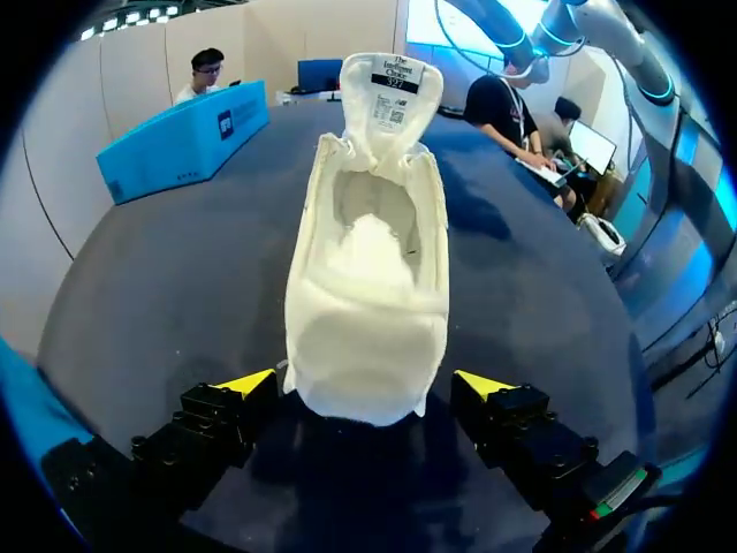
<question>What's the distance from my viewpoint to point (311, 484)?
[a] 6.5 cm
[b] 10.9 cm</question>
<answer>[b]</answer>
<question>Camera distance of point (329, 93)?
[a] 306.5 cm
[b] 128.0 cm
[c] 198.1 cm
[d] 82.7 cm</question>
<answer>[b]</answer>
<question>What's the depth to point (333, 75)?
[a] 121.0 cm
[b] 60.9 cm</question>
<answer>[a]</answer>
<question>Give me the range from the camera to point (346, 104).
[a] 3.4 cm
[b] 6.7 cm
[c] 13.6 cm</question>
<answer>[c]</answer>
